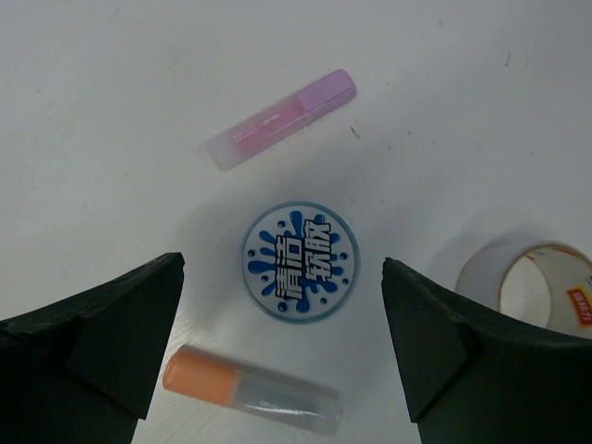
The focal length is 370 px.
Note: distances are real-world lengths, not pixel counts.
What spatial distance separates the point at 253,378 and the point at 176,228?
0.112 meters

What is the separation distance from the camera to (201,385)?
224mm

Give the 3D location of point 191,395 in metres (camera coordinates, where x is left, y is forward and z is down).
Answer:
(0.065, 0.225, 0.108)

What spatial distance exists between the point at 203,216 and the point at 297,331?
0.102m

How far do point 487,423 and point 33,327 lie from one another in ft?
0.305

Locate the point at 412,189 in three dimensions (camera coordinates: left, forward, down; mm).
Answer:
(-87, 274, -24)

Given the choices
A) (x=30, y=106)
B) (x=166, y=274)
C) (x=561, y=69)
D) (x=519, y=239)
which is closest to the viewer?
(x=166, y=274)

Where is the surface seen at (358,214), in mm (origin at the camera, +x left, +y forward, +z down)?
(-45, 266, -6)

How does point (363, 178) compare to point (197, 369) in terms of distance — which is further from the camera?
point (363, 178)

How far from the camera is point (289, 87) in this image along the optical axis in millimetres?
271

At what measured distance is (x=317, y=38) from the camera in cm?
27.9

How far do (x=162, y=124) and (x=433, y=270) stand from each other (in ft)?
0.727

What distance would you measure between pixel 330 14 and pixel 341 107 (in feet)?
0.248

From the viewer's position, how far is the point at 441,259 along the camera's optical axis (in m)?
0.271

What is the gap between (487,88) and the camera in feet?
0.961

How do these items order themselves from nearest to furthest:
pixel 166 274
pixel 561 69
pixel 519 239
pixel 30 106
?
1. pixel 166 274
2. pixel 30 106
3. pixel 519 239
4. pixel 561 69

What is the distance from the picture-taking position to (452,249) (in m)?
0.273

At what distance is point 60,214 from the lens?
24.0cm

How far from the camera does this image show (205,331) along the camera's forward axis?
243 millimetres

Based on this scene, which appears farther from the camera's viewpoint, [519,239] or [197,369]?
[519,239]

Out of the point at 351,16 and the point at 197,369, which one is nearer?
the point at 197,369

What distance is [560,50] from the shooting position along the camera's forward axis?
0.306 metres

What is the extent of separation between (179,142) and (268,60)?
9.0 cm
